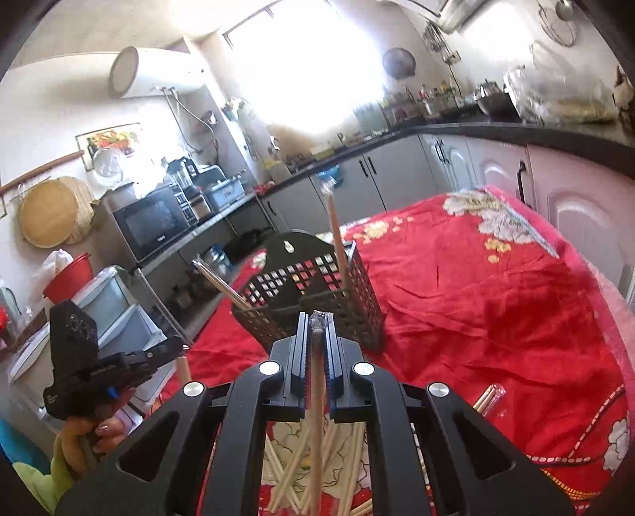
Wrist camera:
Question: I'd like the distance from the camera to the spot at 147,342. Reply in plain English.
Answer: About 79.1 centimetres from the camera.

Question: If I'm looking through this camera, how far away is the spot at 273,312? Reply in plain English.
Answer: Close to 29.2 centimetres.

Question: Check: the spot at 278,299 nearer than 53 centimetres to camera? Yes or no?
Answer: yes

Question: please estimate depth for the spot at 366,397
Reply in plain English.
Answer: Roughly 6.5 centimetres from the viewpoint.

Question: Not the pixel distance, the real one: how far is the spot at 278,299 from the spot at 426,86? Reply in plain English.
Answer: About 189.3 centimetres.

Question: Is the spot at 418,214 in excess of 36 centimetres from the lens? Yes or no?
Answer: yes

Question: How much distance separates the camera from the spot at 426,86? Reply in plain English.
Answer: It's roughly 132.2 centimetres from the lens.

